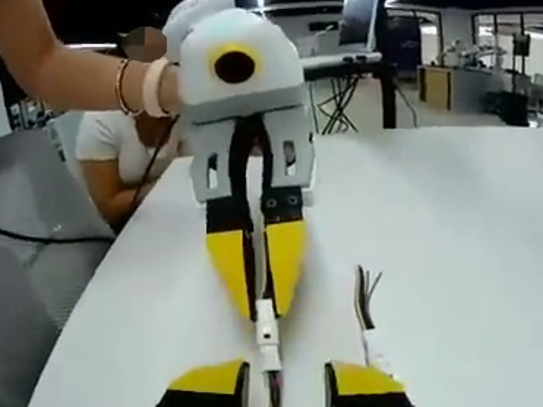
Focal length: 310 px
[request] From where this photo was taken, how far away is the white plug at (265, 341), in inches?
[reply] 5.5 inches, roughly.
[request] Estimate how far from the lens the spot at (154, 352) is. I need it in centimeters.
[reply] Close to 17.5 centimeters.
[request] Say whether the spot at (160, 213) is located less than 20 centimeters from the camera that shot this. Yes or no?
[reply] No.
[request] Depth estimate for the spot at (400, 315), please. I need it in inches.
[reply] That's 6.9 inches.
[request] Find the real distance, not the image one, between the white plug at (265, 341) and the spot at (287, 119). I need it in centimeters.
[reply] Just about 13.2 centimeters.
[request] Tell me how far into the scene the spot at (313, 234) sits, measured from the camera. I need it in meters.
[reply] The spot at (313, 234) sits about 0.276 meters away.
